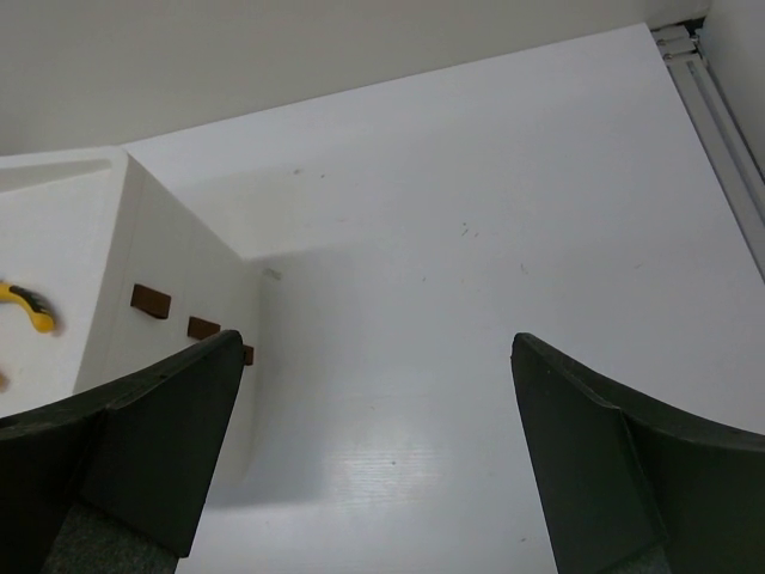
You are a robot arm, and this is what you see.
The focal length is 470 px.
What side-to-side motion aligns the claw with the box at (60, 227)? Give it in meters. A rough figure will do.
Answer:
0.28 to the left
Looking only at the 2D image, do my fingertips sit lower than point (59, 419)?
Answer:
no
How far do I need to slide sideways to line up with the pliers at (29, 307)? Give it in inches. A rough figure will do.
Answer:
11 to the left
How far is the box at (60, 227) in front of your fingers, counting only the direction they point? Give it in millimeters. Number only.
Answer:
210
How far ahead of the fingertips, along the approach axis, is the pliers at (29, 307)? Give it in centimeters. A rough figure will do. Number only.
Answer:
13
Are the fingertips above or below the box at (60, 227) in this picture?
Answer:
below
